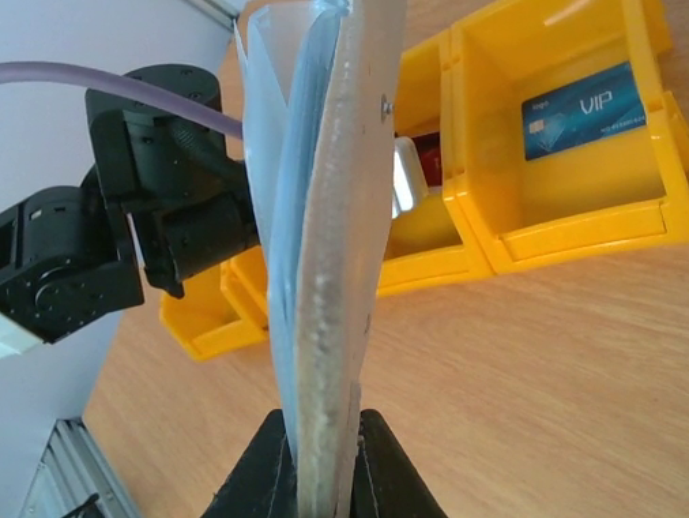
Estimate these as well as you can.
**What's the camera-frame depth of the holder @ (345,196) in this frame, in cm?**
7.8 cm.

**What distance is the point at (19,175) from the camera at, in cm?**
74.0 cm.

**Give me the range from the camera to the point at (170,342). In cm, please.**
69.0 cm.

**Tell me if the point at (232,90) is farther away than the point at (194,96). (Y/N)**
Y.

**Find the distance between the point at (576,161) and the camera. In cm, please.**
37.6 cm.

